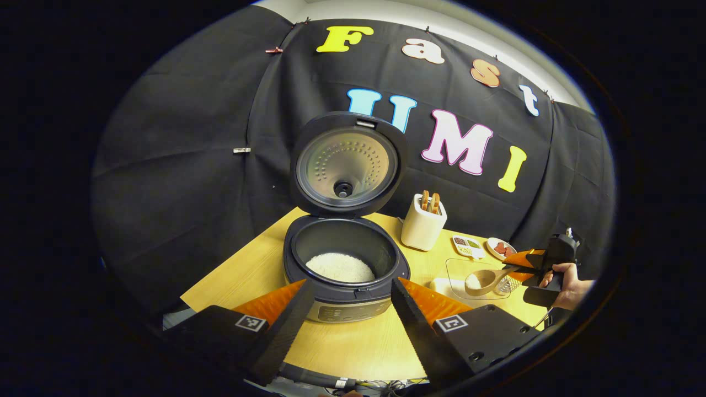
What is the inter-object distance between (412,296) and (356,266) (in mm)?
312

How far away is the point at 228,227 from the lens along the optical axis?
758mm

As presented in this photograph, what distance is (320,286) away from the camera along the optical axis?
0.221 m

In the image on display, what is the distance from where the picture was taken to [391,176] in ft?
1.230

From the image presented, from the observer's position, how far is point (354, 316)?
0.772 feet

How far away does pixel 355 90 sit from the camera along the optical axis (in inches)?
27.65

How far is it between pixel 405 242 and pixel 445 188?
411 mm

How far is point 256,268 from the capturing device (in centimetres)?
36.3

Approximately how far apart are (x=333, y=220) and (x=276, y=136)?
67.8 cm

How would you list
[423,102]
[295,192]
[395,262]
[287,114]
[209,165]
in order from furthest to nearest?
[287,114] → [423,102] → [209,165] → [295,192] → [395,262]

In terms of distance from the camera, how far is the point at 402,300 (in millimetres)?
107

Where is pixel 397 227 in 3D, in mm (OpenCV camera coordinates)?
(188, 127, 733)

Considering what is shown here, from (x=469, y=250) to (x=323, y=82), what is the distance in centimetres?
114.1

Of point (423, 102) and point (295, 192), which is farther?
point (423, 102)

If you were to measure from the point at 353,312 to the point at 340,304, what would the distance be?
0.045 m

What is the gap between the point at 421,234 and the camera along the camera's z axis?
22.37 inches

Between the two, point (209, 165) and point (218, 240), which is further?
point (218, 240)

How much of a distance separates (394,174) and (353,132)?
0.143 meters

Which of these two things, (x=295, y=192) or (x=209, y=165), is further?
(x=209, y=165)

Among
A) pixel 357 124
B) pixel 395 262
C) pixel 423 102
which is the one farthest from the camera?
pixel 423 102

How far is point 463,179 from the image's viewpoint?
76.2 centimetres

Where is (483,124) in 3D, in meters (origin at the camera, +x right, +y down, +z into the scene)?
(0.671, -0.454, 0.635)

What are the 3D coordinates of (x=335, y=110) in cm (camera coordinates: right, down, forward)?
(-9.1, -51.4, 75.6)
